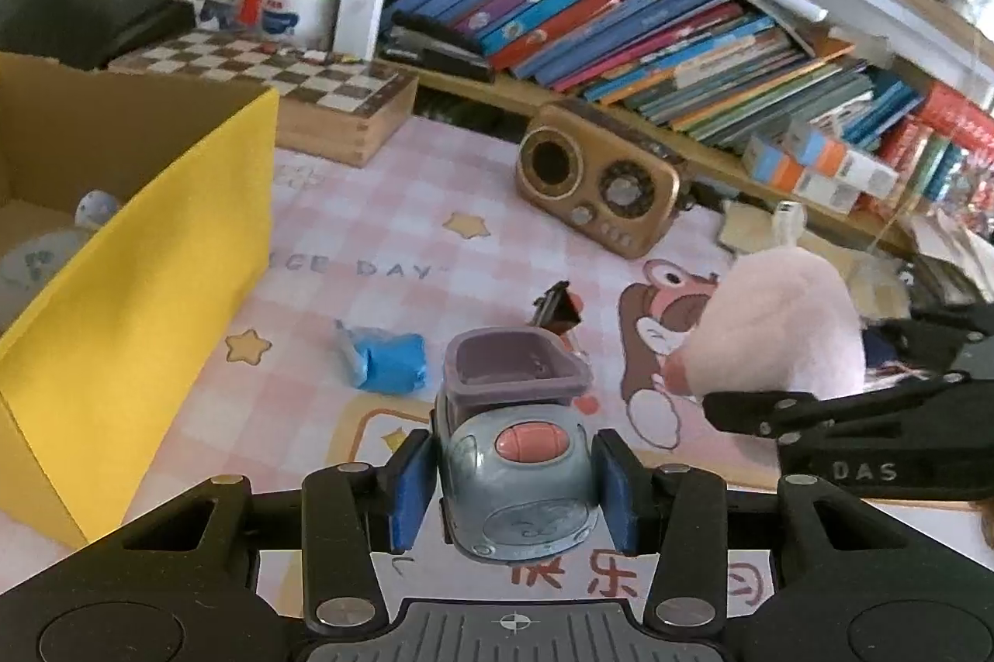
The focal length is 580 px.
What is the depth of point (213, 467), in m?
0.228
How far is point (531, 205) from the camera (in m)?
0.489
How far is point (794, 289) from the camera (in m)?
0.214
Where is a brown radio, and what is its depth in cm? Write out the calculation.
Position in the image: (598, 191)
Edge pixels: (523, 136), (670, 224)
Apparent span = sqrt((670 - 523)^2 + (224 - 136)^2) = 171 px
Physical span: about 13.8 cm
Distance from the camera = focal length * physical span / apparent span = 580 * 13.8 / 171 = 46.8 cm
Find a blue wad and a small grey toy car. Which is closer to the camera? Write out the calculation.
Blue wad: at (386, 361), depth: about 28.2 cm
Small grey toy car: at (513, 466), depth: about 12.3 cm
Comparison: 12.3 < 28.2
Answer: small grey toy car
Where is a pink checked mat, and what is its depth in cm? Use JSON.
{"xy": [393, 202], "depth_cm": 43.4}
